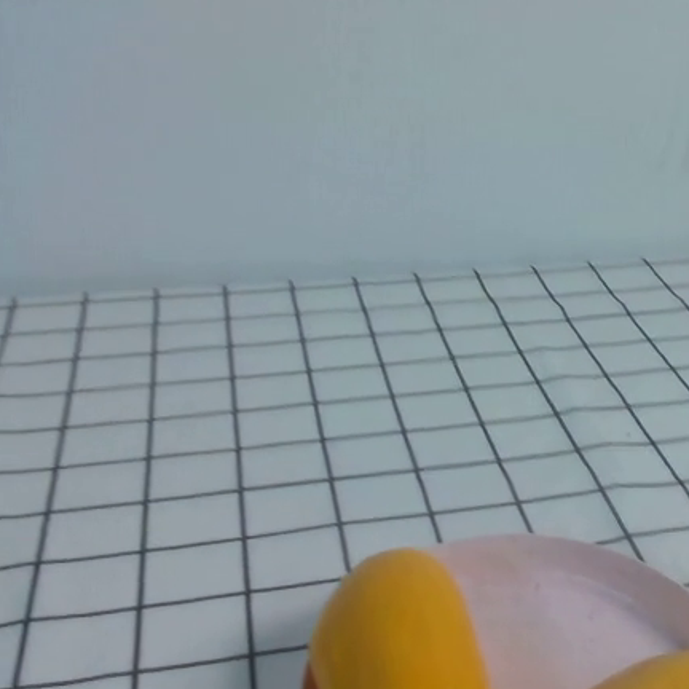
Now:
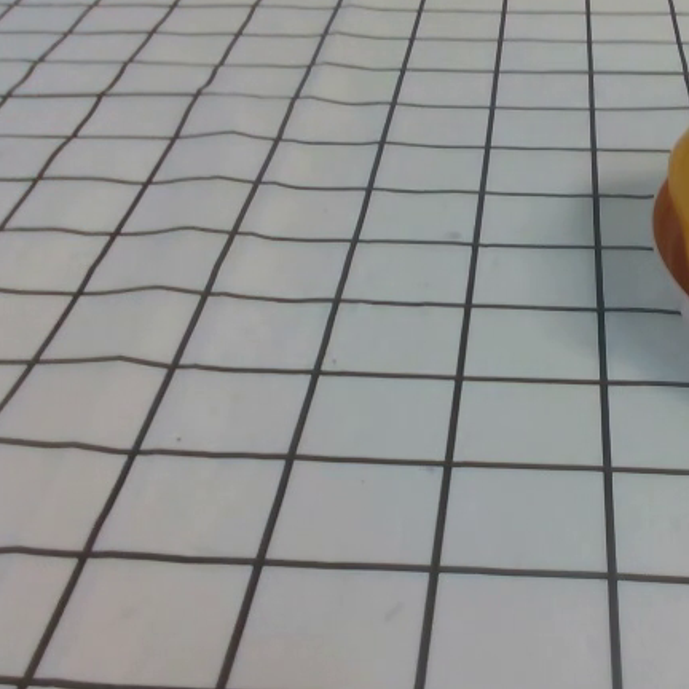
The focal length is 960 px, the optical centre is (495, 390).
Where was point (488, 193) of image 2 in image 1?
[142, 672]
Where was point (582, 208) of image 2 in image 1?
[239, 674]
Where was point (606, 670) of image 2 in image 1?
out of view
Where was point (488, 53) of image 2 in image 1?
[137, 478]
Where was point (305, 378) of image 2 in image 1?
out of view
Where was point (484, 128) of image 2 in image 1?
[135, 581]
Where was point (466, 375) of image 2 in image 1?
out of view
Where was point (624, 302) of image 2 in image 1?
out of view
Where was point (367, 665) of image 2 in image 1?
out of view
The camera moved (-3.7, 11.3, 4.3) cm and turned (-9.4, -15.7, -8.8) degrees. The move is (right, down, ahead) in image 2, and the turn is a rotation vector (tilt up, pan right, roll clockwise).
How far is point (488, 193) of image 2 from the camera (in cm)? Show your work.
Same point in image 1: (142, 672)
Lens distortion: small
Corrected for the turn = (142, 672) rotated by (9.4, 15.7, 8.8) degrees = (402, 463)
Disparity in y = 463 - 193 = 270 px
Pixels from centre = 463 - 390 = 73 px
Depth = (focal length * move down - pixels from centre * move ahead) / disparity = (960 * 11.3 - 73 * 4.3) / 270 = (10848 - 313.9) / 270 = 10534.1 / 270 = 39.0 cm
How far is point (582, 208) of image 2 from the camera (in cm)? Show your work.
Same point in image 1: (239, 674)
Lens distortion: small
Corrected for the turn = (239, 674) rotated by (9.4, 15.7, 8.8) degrees = (485, 482)
Disparity in y = 482 - 208 = 274 px
Pixels from centre = 482 - 390 = 92 px
Depth = (focal length * move down - pixels from centre * move ahead) / disparity = (960 * 11.3 - 92 * 4.3) / 274 = (10848 - 395.6) / 274 = 10452.4 / 274 = 38.1 cm
